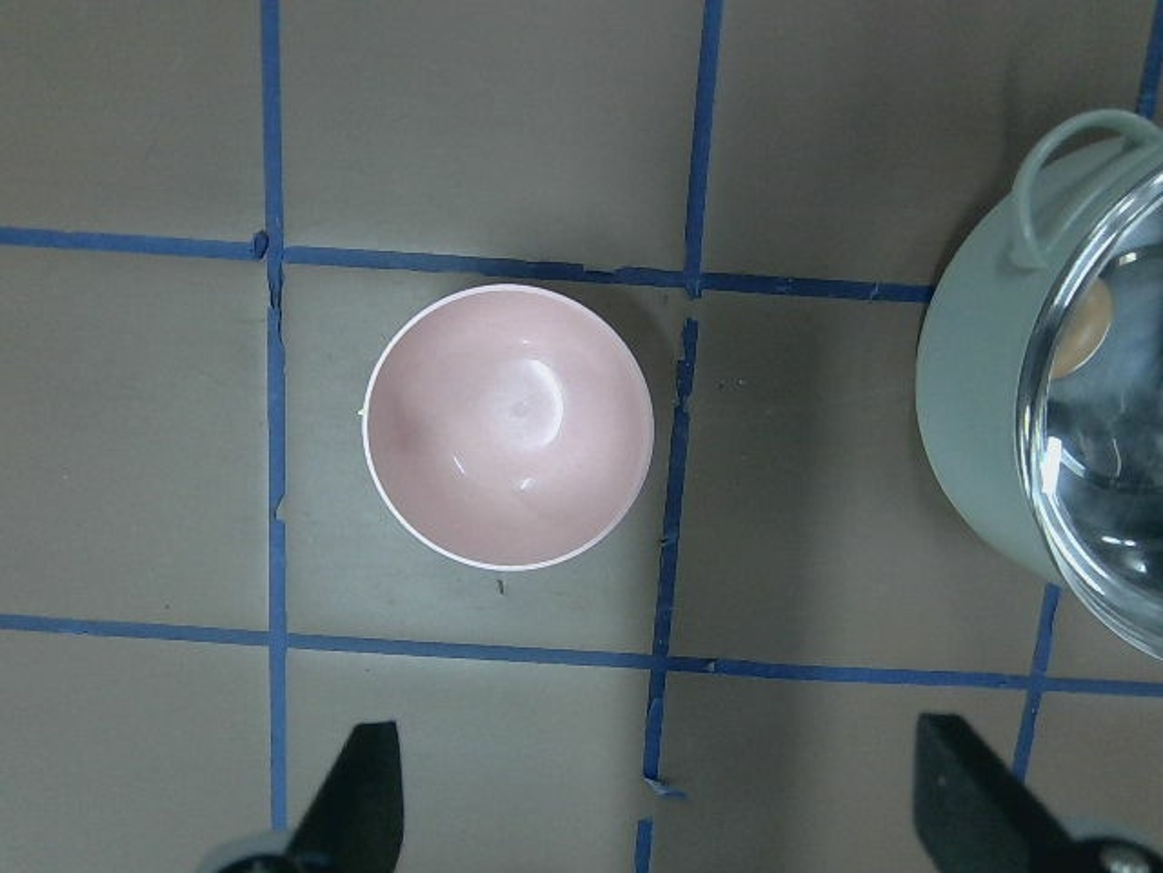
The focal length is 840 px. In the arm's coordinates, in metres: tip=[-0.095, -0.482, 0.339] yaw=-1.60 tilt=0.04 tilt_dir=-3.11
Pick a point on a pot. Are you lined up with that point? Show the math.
Pot: pixel (1040, 355)
Where the gripper would land: (611, 457)
Gap right in the image: about 0.180 m
Gap up in the image: about 0.057 m
Image right, in the arm's axes = (cos(yaw), sin(yaw)) = (cos(-1.60), sin(-1.60)) = (-0.029, -1.000)
Image up, in the arm's axes = (-sin(yaw), cos(yaw)) = (1.000, -0.029)
Move = gap right * image right + gap up * image up = 0.180 * (-0.029, -1.000) + 0.057 * (1.000, -0.029) = (0.052, -0.182) m
New position = tip + move = (-0.095, -0.482) + (0.052, -0.182) = (-0.043, -0.664) m
Distance to move = sqrt(0.052^2 + (-0.182)^2) = 0.189 m
Lined up (within 0.02 m)? 0.189 >= 0.02, so no
